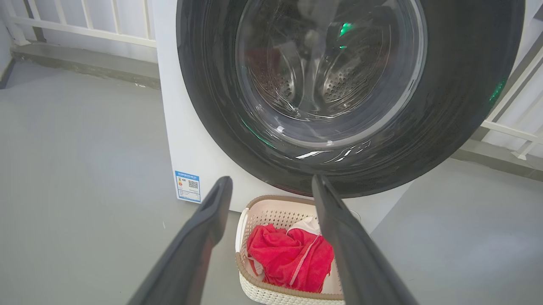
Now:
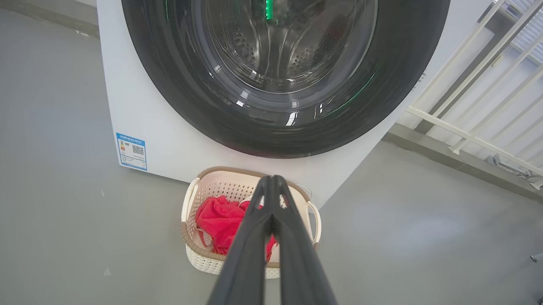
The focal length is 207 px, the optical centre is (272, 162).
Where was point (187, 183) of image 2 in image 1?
[238, 212]
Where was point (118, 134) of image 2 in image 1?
[176, 172]
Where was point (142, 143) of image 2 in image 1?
[197, 178]
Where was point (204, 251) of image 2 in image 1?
[257, 281]
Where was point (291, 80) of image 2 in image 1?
[327, 106]
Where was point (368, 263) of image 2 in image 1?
[434, 292]
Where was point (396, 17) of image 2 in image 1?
[431, 34]
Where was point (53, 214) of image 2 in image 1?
[123, 246]
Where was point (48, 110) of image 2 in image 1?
[117, 154]
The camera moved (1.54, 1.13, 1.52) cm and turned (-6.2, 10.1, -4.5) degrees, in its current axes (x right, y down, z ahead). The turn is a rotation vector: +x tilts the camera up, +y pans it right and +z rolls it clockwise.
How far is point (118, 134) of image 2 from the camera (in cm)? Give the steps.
Same point in image 1: (176, 172)
Lens distortion: small
Without the rotation = (176, 172) rotated by (6.2, -10.1, 4.5) degrees = (127, 139)
Shift in x = 127 - 118 = 9 px, too small to triangulate
Depth by eye ~ 48.9 cm
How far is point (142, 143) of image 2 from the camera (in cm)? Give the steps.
Same point in image 1: (197, 178)
Lens distortion: small
Without the rotation = (197, 178) rotated by (6.2, -10.1, 4.5) degrees = (152, 148)
Shift in x = 152 - 142 = 10 px
Pixels from centre = 152 - 272 = -120 px
Depth = (focal length * move right - pixels from centre * move ahead) / shift = (207 * 1.54 - (-120) * 1.52) / 10 = (318.78 - (-182.4)) / 10 = 501.18 / 10 = 50.1 cm
